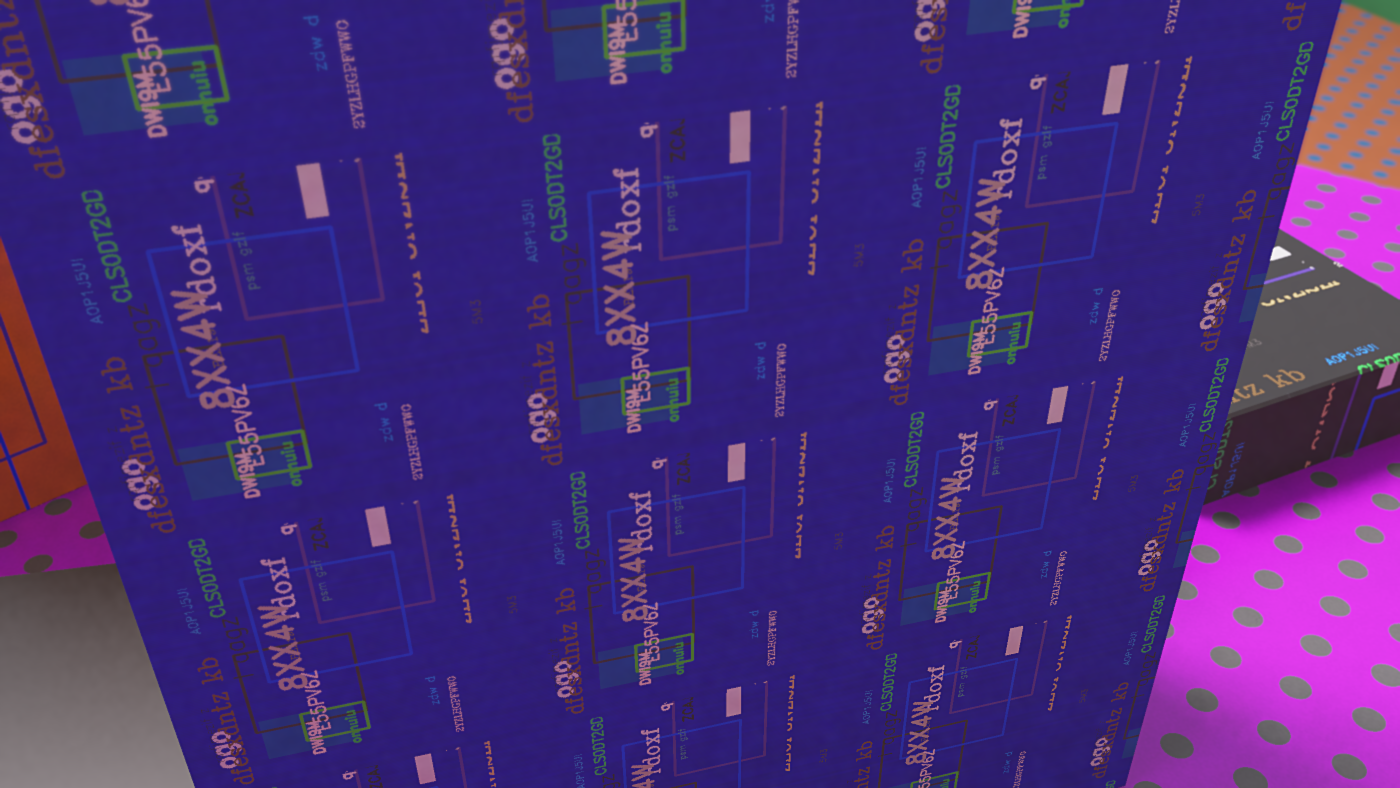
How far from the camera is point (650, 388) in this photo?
0.185m

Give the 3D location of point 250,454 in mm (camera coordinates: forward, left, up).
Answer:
(174, 58, -8)

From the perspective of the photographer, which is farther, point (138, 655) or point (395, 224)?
point (138, 655)

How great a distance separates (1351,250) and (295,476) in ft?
1.269

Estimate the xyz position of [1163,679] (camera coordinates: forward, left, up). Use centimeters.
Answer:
(29.8, -10.2, -6.3)

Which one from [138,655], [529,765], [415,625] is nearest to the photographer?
[415,625]

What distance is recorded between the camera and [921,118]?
172 millimetres

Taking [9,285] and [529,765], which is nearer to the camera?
[529,765]

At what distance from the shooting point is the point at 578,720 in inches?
8.62

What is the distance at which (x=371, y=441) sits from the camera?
0.582 ft

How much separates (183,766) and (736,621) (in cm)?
11.2

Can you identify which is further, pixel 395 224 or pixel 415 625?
pixel 415 625

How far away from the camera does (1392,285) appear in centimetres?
43.1

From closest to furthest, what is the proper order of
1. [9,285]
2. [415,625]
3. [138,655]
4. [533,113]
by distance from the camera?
[533,113] < [415,625] < [138,655] < [9,285]

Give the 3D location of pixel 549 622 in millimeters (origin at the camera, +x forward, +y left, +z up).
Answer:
(205, 23, -35)

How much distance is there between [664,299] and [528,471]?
0.032 metres

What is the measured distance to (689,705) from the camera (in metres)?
0.224

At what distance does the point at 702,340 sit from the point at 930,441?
0.043 meters

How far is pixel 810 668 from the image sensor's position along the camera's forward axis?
22.7 cm

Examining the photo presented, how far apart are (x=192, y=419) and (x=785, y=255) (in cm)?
7.8

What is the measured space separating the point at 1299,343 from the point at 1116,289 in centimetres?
18.3

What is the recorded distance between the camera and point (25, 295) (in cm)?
15.4

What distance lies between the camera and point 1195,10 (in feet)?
0.570
